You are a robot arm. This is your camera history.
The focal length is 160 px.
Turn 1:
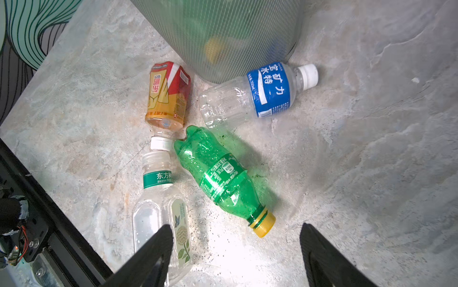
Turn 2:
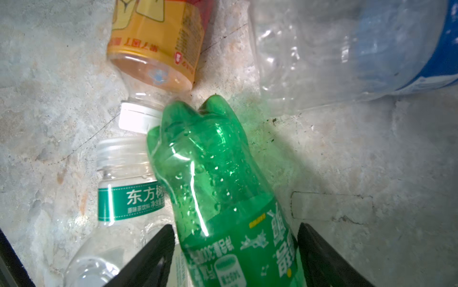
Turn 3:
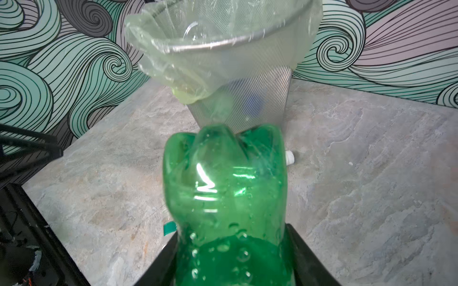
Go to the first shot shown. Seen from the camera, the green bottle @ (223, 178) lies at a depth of 7.5 inches.
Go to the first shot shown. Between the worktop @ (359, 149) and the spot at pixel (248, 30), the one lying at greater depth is the worktop @ (359, 149).
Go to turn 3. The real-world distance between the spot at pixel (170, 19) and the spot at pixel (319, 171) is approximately 16.8 inches.
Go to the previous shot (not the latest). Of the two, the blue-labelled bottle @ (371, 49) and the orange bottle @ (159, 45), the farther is the orange bottle.
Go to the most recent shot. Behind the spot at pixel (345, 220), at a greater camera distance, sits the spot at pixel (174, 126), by 8.6 inches.
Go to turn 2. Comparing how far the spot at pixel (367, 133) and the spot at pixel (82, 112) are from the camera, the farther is the spot at pixel (82, 112).
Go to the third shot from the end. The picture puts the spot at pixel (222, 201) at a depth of 7.6 inches.
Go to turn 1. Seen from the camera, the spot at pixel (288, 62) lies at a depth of 10.6 inches.
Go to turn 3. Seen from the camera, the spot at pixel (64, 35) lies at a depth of 19.8 inches.
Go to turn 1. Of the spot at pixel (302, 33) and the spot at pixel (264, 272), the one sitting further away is the spot at pixel (302, 33).
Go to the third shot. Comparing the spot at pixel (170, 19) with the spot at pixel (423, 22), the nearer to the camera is the spot at pixel (170, 19).
